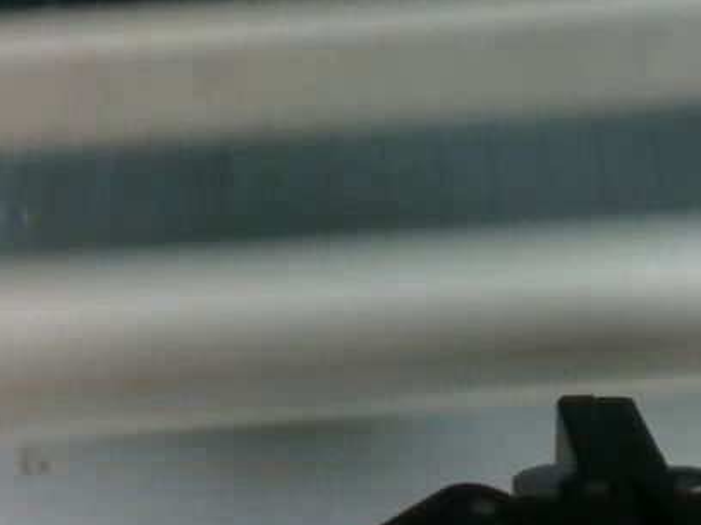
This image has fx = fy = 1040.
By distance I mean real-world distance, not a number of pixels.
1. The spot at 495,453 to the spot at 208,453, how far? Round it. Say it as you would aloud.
twelve centimetres
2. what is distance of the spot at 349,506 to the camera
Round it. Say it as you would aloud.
forty-one centimetres
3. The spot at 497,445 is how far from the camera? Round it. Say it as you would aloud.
forty-two centimetres
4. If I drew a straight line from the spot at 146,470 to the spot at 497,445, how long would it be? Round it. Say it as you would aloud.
fourteen centimetres
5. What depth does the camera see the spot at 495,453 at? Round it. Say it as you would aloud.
forty-two centimetres
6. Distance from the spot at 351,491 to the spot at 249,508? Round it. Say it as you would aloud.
four centimetres
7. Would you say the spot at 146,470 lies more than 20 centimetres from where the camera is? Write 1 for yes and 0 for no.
1
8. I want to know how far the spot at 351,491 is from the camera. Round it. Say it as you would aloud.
forty-one centimetres
